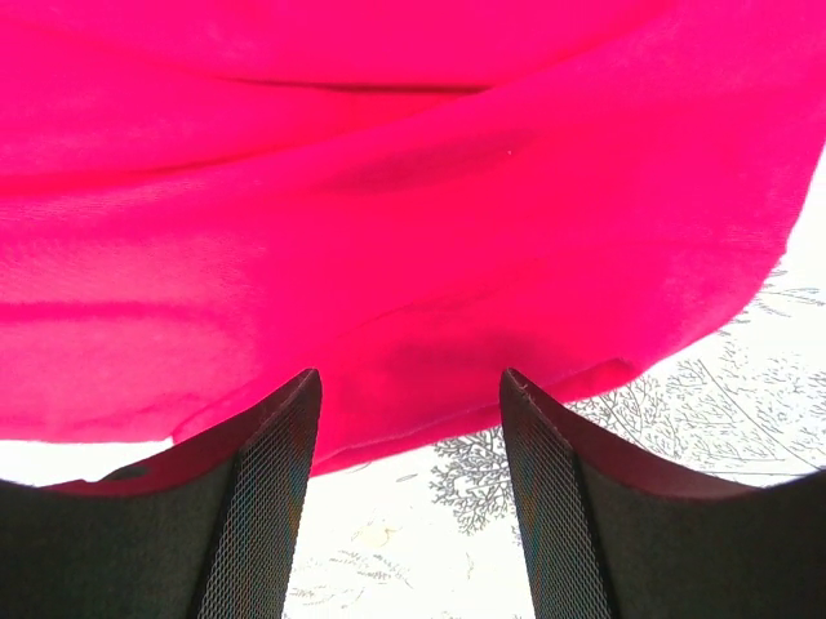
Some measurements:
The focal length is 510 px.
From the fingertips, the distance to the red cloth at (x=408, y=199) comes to 0.058 meters.
